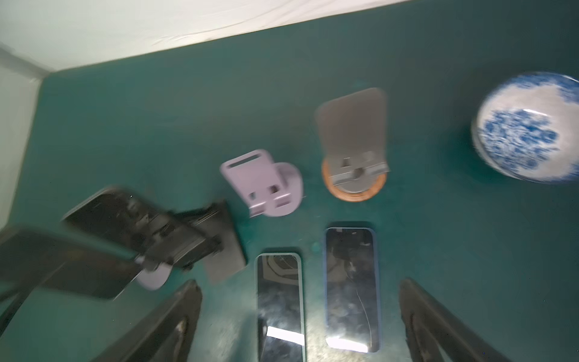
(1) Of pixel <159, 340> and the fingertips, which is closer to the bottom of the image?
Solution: pixel <159, 340>
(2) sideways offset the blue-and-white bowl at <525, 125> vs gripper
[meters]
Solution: 0.29 m to the right
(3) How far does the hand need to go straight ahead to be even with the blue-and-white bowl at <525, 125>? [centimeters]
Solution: 19 cm
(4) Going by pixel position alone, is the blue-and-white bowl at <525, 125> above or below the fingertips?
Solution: above
